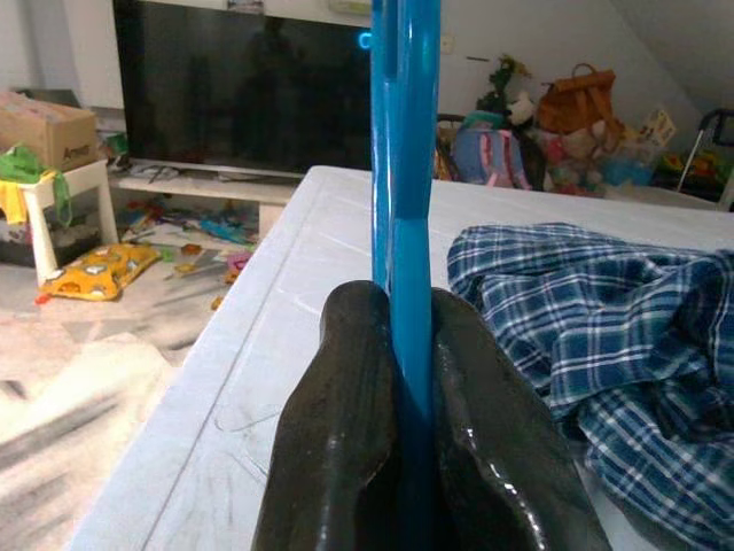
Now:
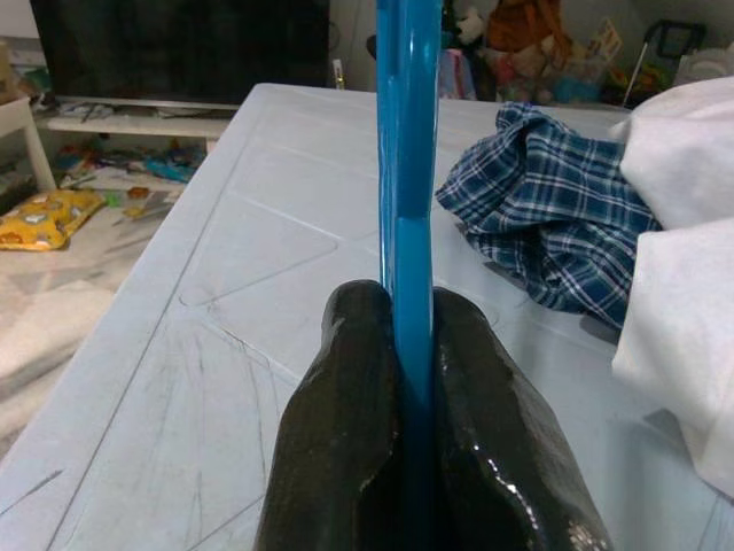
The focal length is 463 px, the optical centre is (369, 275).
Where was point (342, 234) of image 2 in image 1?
hidden
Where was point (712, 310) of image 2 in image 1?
out of view
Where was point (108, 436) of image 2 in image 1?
out of view
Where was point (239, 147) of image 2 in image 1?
[290, 237]
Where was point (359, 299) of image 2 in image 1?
on the gripper
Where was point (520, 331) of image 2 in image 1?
hidden
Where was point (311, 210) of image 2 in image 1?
hidden
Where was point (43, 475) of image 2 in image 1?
out of view
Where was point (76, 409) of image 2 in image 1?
out of view
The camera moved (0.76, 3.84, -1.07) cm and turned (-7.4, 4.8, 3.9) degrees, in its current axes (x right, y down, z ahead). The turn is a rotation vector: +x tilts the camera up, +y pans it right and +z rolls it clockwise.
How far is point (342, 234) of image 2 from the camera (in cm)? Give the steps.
In image 1: hidden, so can't triangulate
Estimated depth ≈ 33.0 cm
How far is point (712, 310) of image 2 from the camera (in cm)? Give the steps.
In image 1: out of view, so can't triangulate
Estimated depth ≈ 17.6 cm
